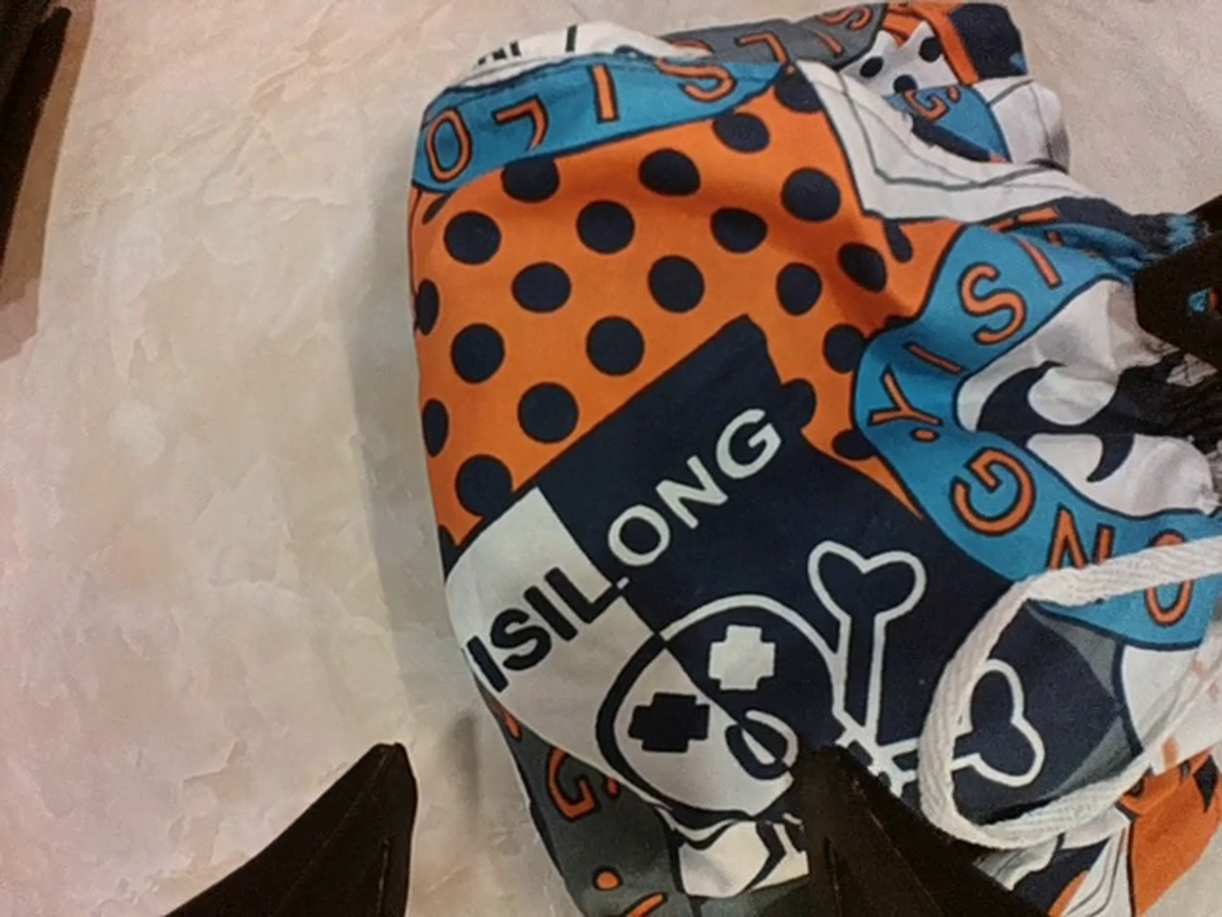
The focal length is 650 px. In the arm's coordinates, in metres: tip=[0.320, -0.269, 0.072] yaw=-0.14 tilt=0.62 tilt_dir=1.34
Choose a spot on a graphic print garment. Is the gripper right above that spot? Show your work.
Graphic print garment: at (791, 371)
Where the gripper would land: (600, 748)
Error right in the picture ≈ 0.044 m
Error up in the picture ≈ 0.079 m
Picture right, in the arm's axes = (cos(yaw), sin(yaw)) = (cos(-0.14), sin(-0.14)) = (0.990, -0.140)
Picture up, in the arm's axes = (-sin(yaw), cos(yaw)) = (0.140, 0.990)
Move = error right · picture right + error up · picture up = 0.044 · (0.990, -0.140) + 0.079 · (0.140, 0.990) = (0.055, 0.072) m
New position = tip + move = (0.320, -0.269) + (0.055, 0.072) = (0.375, -0.197) m
Distance to move = √(0.055² + 0.072²) = 0.091 m
Lined up (within 0.02 m)? 0.091 ≥ 0.02, so no
